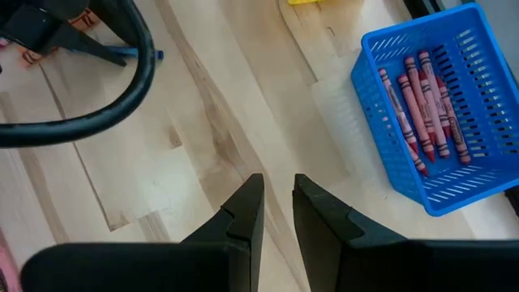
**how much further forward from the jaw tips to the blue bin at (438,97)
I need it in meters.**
0.162m.

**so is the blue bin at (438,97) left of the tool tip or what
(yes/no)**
No.

